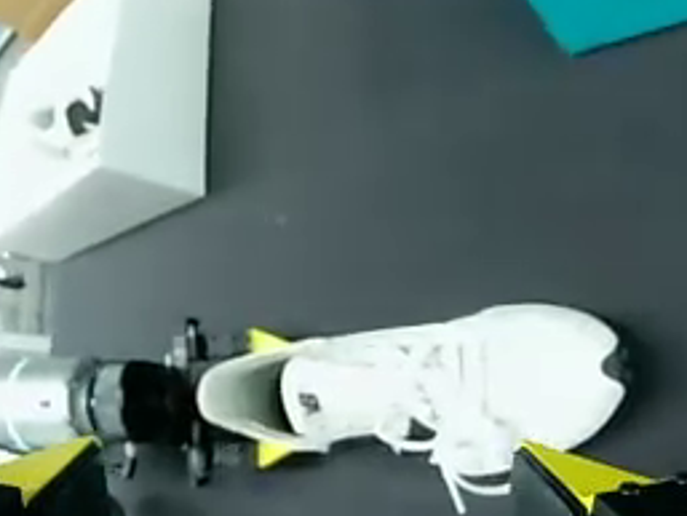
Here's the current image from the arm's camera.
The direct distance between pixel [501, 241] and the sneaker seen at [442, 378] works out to 4.9 inches.
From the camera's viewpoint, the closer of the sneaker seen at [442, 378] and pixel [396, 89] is the sneaker seen at [442, 378].
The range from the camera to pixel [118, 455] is 18.1 inches.
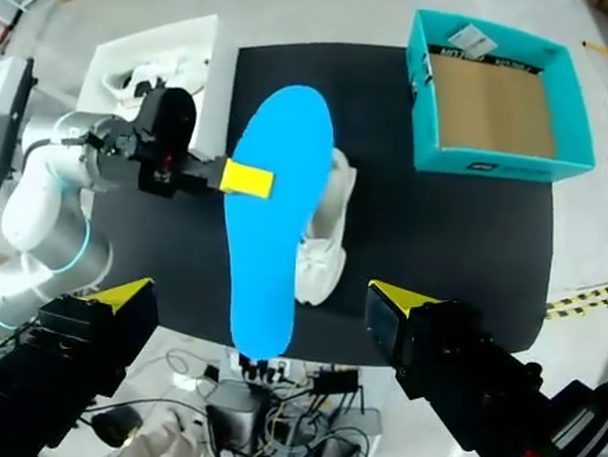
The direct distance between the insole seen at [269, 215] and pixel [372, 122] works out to 17.5 inches.
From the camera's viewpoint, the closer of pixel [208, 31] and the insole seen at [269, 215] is the insole seen at [269, 215].
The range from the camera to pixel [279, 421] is 46.2 inches.
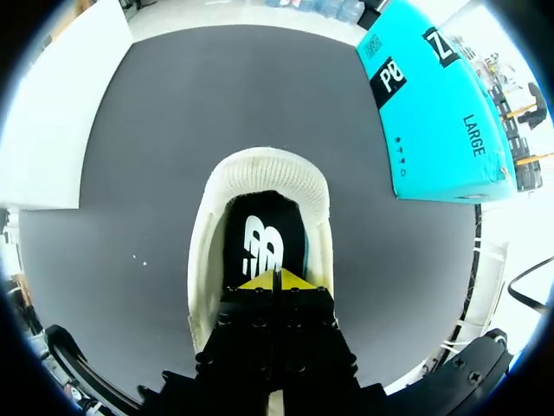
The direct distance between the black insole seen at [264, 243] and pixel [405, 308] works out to 10.0 inches.
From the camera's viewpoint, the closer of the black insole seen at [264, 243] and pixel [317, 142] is the black insole seen at [264, 243].
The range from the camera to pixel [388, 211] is 7.8 inches.
